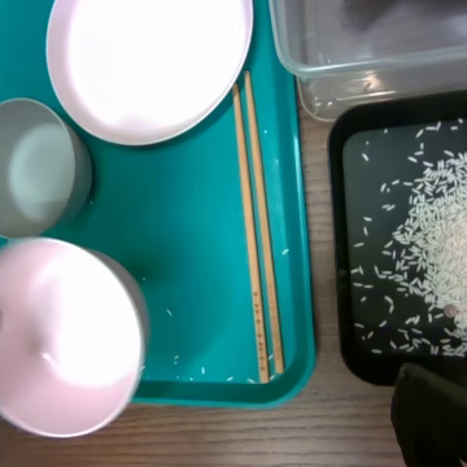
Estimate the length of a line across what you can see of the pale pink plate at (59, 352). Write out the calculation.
True size ≈ 11.6 cm
Edges: (56, 240), (56, 436)
Apparent size = 436 − 240 = 196 px
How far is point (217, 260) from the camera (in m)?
0.347
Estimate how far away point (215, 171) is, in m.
0.345
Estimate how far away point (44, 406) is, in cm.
26.3
